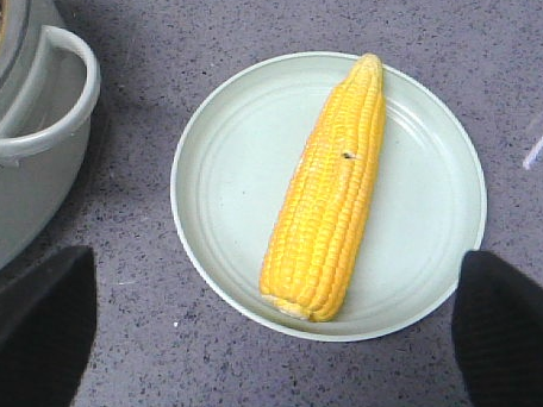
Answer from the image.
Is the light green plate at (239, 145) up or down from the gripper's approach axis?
down
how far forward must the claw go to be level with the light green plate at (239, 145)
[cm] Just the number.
26.8
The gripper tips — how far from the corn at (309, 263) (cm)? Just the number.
20.4
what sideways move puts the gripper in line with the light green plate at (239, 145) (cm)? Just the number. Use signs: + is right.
-2.5
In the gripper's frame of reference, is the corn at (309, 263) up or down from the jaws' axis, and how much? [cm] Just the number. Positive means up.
-10.4
